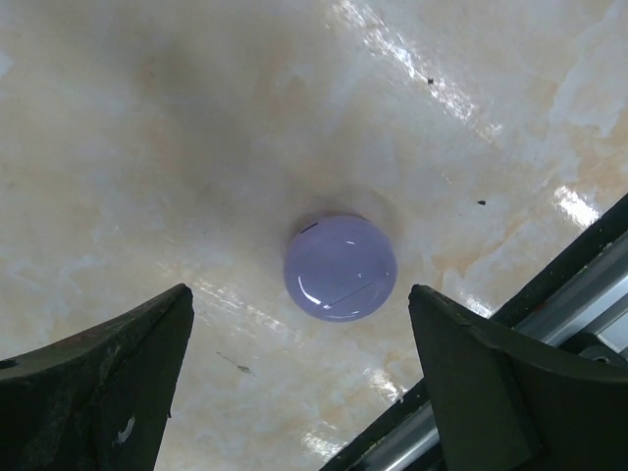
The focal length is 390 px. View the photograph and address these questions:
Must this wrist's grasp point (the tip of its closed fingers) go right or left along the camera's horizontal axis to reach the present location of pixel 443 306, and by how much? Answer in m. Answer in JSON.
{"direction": "right", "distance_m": 0.043}

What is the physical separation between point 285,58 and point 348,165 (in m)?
0.048

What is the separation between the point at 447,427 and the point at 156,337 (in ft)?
0.290

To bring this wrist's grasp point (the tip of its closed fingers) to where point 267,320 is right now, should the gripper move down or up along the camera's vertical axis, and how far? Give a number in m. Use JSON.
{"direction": "down", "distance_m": 0.021}

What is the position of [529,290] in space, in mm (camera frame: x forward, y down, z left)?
(195, 27, -110)

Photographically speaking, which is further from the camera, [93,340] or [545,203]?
[545,203]

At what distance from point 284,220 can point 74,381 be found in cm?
11.0

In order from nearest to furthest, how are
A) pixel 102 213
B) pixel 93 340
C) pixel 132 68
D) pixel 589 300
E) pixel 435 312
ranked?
pixel 93 340 → pixel 435 312 → pixel 132 68 → pixel 102 213 → pixel 589 300

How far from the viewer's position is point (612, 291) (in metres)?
0.189

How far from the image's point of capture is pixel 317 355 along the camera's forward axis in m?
0.205

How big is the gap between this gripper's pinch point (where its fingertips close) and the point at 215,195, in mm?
57

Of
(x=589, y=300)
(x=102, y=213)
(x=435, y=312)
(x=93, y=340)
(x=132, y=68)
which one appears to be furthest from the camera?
(x=589, y=300)

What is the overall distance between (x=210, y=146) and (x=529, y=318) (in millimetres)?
183

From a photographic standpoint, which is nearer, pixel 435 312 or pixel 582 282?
pixel 435 312

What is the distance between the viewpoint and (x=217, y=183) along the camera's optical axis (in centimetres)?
16.4

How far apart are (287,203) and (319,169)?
2.0 centimetres

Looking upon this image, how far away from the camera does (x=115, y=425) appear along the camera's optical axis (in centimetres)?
8.8

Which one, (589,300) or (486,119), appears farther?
(589,300)

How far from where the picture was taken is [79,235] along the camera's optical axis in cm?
17.2

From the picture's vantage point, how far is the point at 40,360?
0.077 metres

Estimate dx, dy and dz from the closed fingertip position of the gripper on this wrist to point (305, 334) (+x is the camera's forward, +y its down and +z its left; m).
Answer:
(0.050, 0.029, 0.001)

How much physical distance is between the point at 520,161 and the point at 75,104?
0.601 ft

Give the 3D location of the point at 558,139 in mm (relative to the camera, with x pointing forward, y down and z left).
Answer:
(159, -41, -102)

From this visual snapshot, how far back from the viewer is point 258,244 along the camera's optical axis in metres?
0.177

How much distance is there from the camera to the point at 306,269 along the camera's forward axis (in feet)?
0.538

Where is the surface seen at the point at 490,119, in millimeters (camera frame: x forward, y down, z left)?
(155, -48, -71)

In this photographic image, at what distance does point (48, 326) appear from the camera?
0.193 metres
